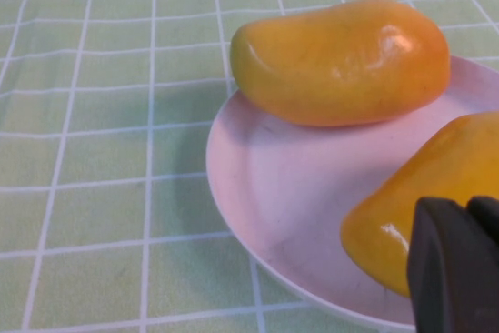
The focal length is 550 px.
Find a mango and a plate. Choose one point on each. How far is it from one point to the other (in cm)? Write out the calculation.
Mango: pixel (362, 60), depth: about 26.5 cm
Plate: pixel (287, 182), depth: about 27.9 cm
Difference in the image plane: about 7.0 cm
Depth difference = 27.9 - 26.5 = 1.4 cm
Straight-line distance = sqrt(difference in the image plane^2 + depth difference^2) = sqrt(7.0^2 + 1.4^2) = 7.1 cm
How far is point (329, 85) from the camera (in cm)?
26.8
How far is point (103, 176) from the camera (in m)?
0.29
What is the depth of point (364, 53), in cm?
26.5
